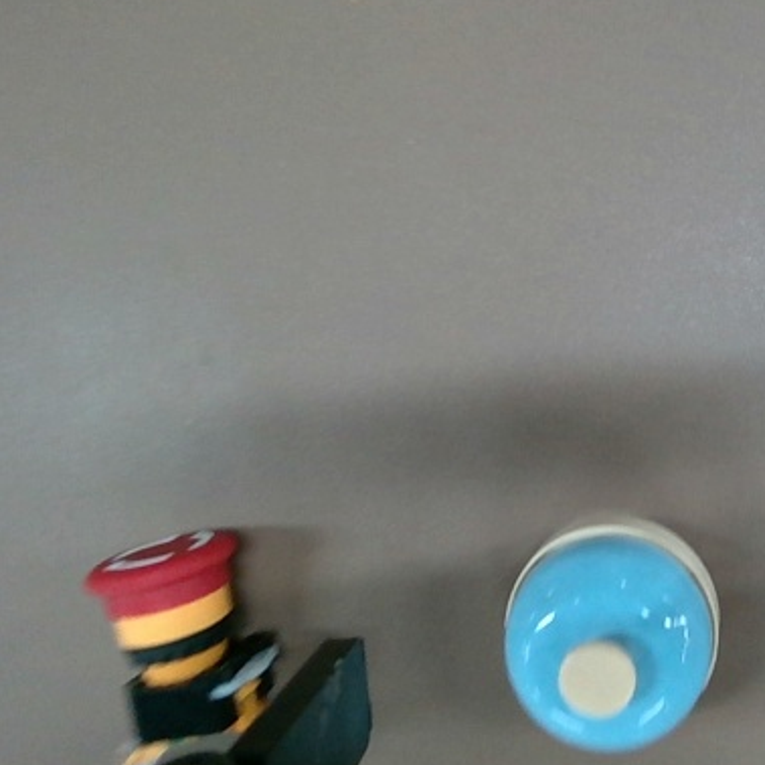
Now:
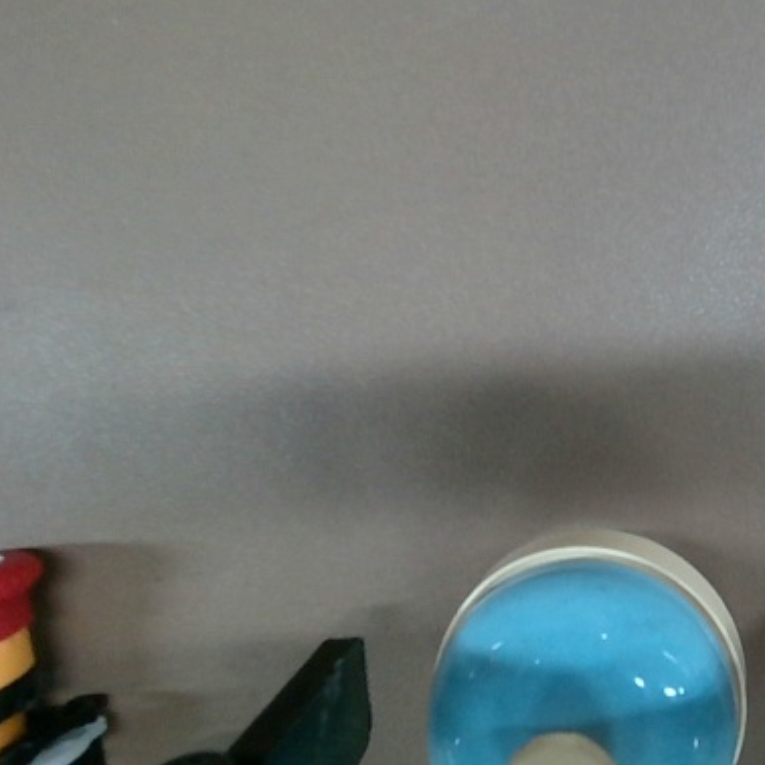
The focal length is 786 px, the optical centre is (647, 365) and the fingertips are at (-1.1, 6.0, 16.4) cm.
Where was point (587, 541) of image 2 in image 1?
[612, 522]
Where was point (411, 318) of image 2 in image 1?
[475, 344]
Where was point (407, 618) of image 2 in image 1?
[489, 575]
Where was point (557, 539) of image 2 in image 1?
[590, 520]
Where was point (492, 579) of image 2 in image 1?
[545, 550]
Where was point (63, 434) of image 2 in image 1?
[240, 447]
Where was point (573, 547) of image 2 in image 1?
[602, 526]
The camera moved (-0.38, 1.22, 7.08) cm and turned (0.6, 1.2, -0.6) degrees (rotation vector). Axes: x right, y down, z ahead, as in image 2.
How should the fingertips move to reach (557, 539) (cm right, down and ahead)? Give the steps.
Same point in image 1: (590, 520)
Lens distortion: small
Without the rotation = (590, 520) rotated by (-0.6, -1.2, 0.6) degrees = (572, 528)
Disparity in x = 572 − 557 = 15 px
Pixels from centre = 572 − 647 = -75 px
Depth = (focal length × move right − pixels from centre × move ahead) ÷ disparity = (786 × (-0.38) − (-75) × 7.08) ÷ 15 = (-298.68 − (-531)) ÷ 15 = 232.32 ÷ 15 = 15.5 cm
Right of the camera = (x − centre x) × depth ÷ focal length = (557 − 647) × 15.5 ÷ 786 = -1.8 cm
Down from the camera = (y − centre y) × depth ÷ focal length = (539 − 365) × 15.5 ÷ 786 = 3.4 cm
Offset = (right, down, depth) − fingertips = (-1.8, 3.4, 15.5) − (-1.1, 6.0, 16.4) = (-0.7, -2.6, -0.9) cm
Between the fingers? no
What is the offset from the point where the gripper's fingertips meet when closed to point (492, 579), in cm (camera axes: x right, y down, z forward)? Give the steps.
Same point in image 1: (545, 550)
Lens distortion: small
Without the rotation = (545, 550) rotated by (-0.6, -1.2, 0.6) degrees = (526, 558)
Disparity in x = 526 − 492 = 34 px
Pixels from centre = 526 − 647 = -121 px
Depth = (focal length × move right − pixels from centre × move ahead) ÷ disparity = (786 × (-0.38) − (-121) × 7.08) ÷ 34 = (-298.68 − (-856.68)) ÷ 34 = 558 ÷ 34 = 16.4 cm
Right of the camera = (x − centre x) × depth ÷ focal length = (492 − 647) × 16.4 ÷ 786 = -3.2 cm
Down from the camera = (y − centre y) × depth ÷ focal length = (579 − 365) × 16.4 ÷ 786 = 4.5 cm
Offset = (right, down, depth) − fingertips = (-3.2, 4.5, 16.4) − (-1.1, 6.0, 16.4) = (-2.1, -1.5, 0.0) cm
Between the fingers? maybe
